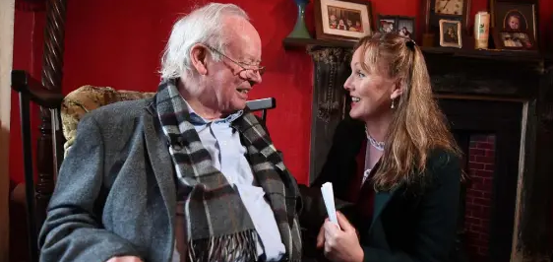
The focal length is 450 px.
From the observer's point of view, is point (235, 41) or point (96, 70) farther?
point (96, 70)

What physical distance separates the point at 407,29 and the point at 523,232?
141cm

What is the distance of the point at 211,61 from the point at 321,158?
4.32 feet

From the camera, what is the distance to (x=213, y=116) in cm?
128

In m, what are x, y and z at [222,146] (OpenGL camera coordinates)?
(-0.15, -0.04, -1.25)

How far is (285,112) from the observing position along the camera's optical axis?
8.03 ft

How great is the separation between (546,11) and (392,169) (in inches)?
80.2

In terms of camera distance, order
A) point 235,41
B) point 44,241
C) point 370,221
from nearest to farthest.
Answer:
point 44,241 < point 235,41 < point 370,221

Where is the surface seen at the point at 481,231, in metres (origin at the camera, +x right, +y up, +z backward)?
(1.32, -0.65, -2.93)

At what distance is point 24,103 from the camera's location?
45.0 inches

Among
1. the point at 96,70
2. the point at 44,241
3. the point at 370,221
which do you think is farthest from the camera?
the point at 96,70

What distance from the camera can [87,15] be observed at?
2173 millimetres

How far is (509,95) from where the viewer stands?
263 cm

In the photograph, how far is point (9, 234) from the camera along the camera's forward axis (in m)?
1.83

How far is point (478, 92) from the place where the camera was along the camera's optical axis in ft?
8.54

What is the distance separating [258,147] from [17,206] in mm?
1202

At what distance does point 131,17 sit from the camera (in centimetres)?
223

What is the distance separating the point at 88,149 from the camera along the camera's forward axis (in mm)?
1062

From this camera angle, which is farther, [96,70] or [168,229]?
[96,70]

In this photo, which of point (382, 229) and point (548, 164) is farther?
point (548, 164)

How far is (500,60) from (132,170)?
2.22 m

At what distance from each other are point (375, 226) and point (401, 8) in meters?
1.61

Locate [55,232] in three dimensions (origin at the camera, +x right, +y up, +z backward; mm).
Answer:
(-474, -219, -966)
